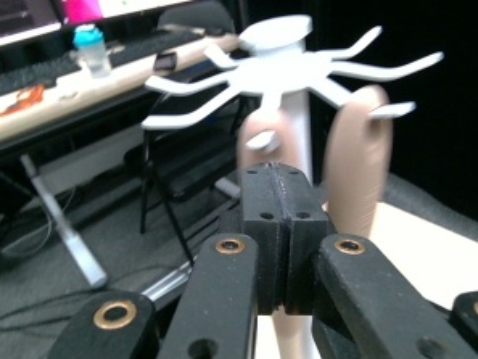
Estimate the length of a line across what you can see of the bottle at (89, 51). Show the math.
Physical size ~ 8.7 cm
Endpoints: (79, 54), (106, 47)
Apparent size = sqrt((106 - 79)**2 + (54 - 47)**2) = 28 px
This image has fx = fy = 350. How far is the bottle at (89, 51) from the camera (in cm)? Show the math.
Depth = focal length * physical size / apparent size = 350 * 8.7 / 28 = 108.7 cm
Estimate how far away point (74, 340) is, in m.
0.053
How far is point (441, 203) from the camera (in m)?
1.467
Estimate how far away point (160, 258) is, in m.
1.497
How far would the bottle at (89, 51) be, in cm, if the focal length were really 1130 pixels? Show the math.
Depth = focal length * physical size / apparent size = 1130 * 8.7 / 28 = 351.1 cm
